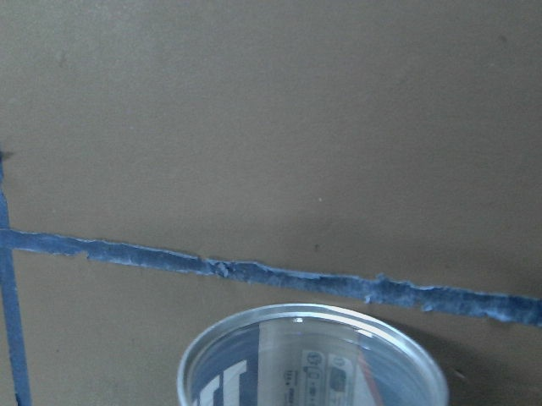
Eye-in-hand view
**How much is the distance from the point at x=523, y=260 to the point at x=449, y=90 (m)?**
Close to 0.061 meters.

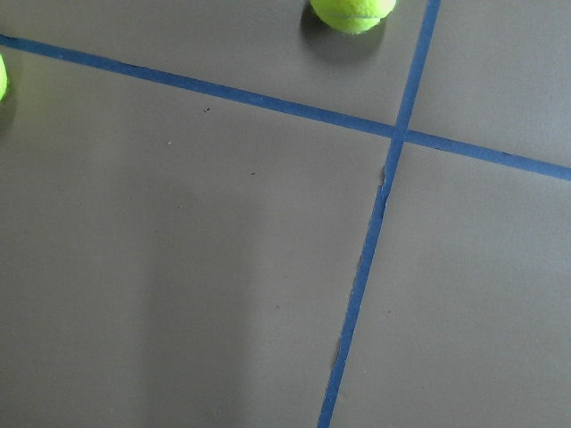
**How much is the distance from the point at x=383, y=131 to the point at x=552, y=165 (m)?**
Close to 0.141 meters.

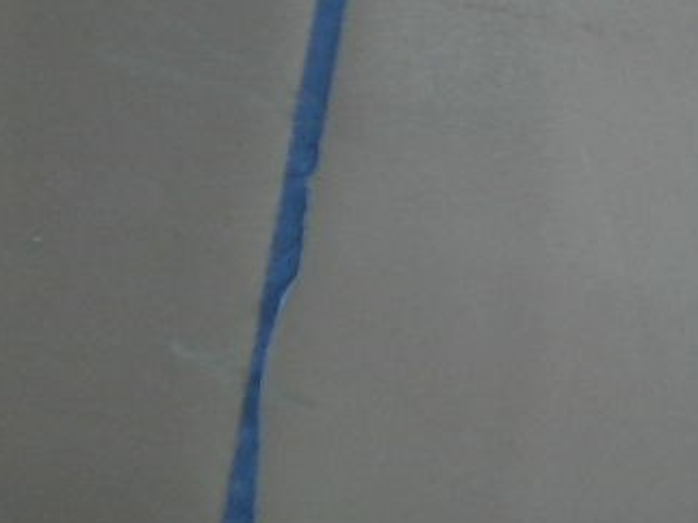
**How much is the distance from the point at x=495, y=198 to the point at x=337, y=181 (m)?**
Close to 0.052 meters.

